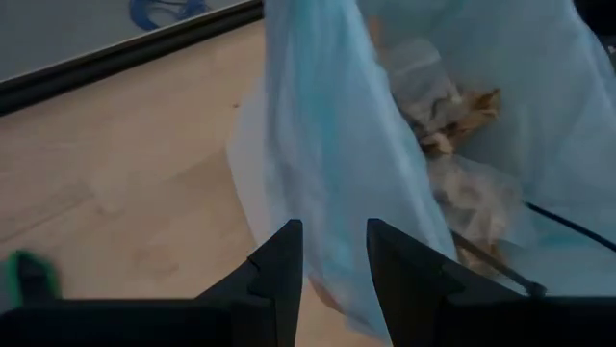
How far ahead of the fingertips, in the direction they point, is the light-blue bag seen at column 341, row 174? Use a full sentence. Depth-wise, along the approach, the light-blue bag seen at column 341, row 174 lies in front of the fingers by 2.6cm.
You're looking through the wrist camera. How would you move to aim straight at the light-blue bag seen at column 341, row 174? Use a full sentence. Lining up the fingers on the light-blue bag seen at column 341, row 174 means moving them 0.3cm right and 1.1cm up.
